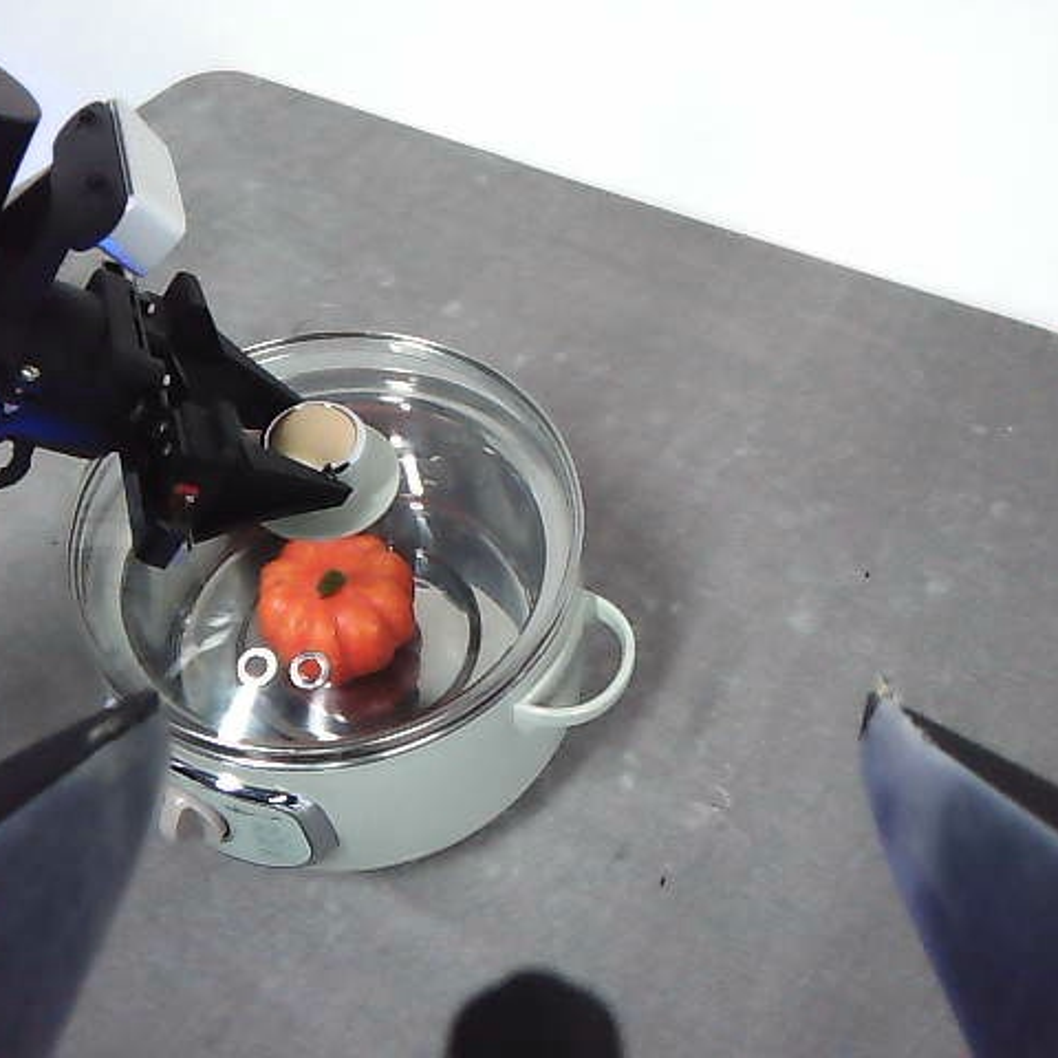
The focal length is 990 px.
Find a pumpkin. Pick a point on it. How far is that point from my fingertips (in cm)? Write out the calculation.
Where the fingertips would meet: pixel (517, 717), depth ≈ 13.4 cm
Pumpkin: pixel (336, 605), depth ≈ 48.4 cm
Ahead = object depth - fingertip depth = 48.4 - 13.4 = 35.0 cm
Right of the fingertips ≈ -8.9 cm
Down from the fingertips ≈ 1.3 cm
Total distance = √(ahead² + right² + down²) = √(35.0² + (-8.9)² + 1.3²) = 36.1 cm
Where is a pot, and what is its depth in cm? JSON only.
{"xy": [435, 770], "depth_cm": 42.8}
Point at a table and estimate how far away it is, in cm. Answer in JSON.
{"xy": [834, 554], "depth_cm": 63.3}
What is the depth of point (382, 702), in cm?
52.2
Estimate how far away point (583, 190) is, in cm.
88.0
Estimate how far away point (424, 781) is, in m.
0.43
